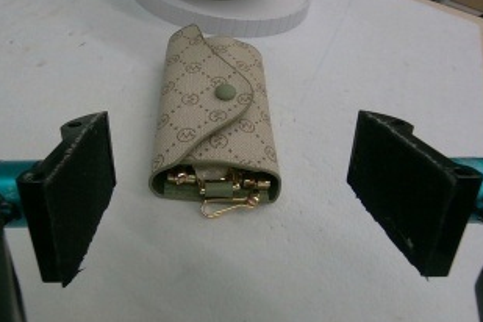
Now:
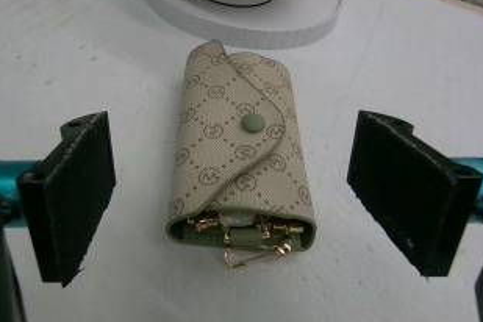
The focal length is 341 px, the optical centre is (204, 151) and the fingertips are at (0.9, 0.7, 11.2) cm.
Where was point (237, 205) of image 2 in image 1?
[210, 159]
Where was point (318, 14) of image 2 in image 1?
[289, 6]
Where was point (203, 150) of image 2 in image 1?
[182, 115]
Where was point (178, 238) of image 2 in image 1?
[160, 193]
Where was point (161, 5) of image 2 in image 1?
out of view
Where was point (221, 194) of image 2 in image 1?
[196, 150]
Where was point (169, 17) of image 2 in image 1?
[152, 8]
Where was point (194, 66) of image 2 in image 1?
[174, 47]
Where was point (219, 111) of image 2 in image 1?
[196, 83]
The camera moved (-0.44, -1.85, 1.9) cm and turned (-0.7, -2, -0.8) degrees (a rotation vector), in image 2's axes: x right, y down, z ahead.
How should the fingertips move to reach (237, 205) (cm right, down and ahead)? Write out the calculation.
Match in image 1: (210, 159)
Lens distortion: small
Without the rotation = (210, 159) rotated by (0.7, 2, 0.8) degrees = (222, 155)
Parallax in y = 155 − 205 = -50 px
Pixels from centre = 155 − 151 = 4 px
Depth = (focal length × move down − pixels from centre × move ahead) ÷ parallax = (341 × (-1.85) − 4 × 1.9) ÷ (-50) = (-630.85 − 7.6) ÷ (-50) = -638.45 ÷ (-50) = 12.8 cm
Right of the camera = (x − centre x) × depth ÷ focal length = (237 − 204) × 12.8 ÷ 341 = 1.2 cm
Down from the camera = (y − centre y) × depth ÷ focal length = (205 − 151) × 12.8 ÷ 341 = 2.0 cm
Offset = (right, down, depth) − fingertips = (1.2, 2.0, 12.8) − (0.9, 0.7, 11.2) = (0.3, 1.3, 1.6) cm
Is that point where the fingertips would close? no
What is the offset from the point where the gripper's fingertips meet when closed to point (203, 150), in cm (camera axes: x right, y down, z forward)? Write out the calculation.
Match in image 1: (182, 115)
Lens distortion: small
Without the rotation = (182, 115) rotated by (0.7, 2, 0.8) degrees = (194, 111)
Parallax in y = 111 − 150 = -39 px
Pixels from centre = 111 − 151 = -40 px
Depth = (focal length × move down − pixels from centre × move ahead) ÷ parallax = (341 × (-1.85) − (-40) × 1.9) ÷ (-39) = (-630.85 − (-76)) ÷ (-39) = -554.85 ÷ (-39) = 14.2 cm
Right of the camera = (x − centre x) × depth ÷ focal length = (203 − 204) × 14.2 ÷ 341 = 0.0 cm
Down from the camera = (y − centre y) × depth ÷ focal length = (150 − 151) × 14.2 ÷ 341 = 0.0 cm
Offset = (right, down, depth) − fingertips = (0.0, 0.0, 14.2) − (0.9, 0.7, 11.2) = (-0.9, -0.7, 3.0) cm
Is that point where the fingertips would close? no
